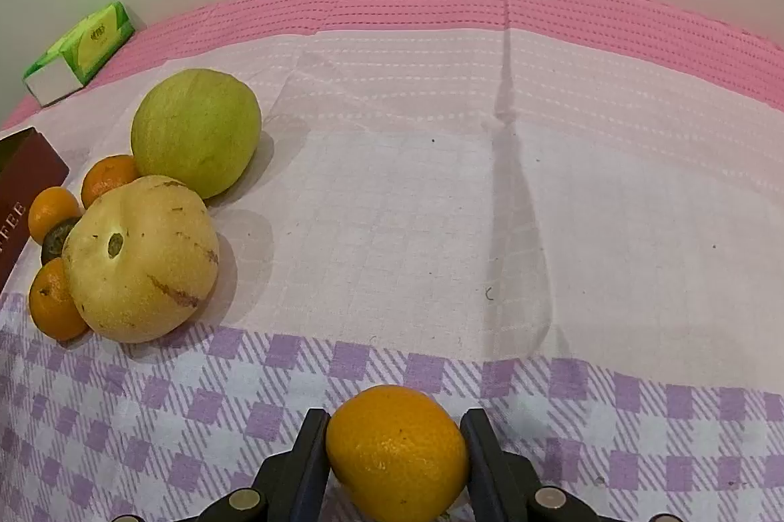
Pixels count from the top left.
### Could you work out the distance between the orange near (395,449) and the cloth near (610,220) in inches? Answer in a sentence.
The vector from the orange near (395,449) to the cloth near (610,220) has a length of 5.1 inches.

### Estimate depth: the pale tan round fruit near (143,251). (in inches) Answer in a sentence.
The estimated depth of the pale tan round fruit near (143,251) from the camera is 4.6 inches.

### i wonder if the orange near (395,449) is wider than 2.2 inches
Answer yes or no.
No.

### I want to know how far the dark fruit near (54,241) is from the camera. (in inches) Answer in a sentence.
In this image, the depth of the dark fruit near (54,241) is roughly 6.4 inches.

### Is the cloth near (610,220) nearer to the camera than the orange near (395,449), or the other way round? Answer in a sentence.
Of the orange near (395,449) and the cloth near (610,220), nearest the camera position is the orange.

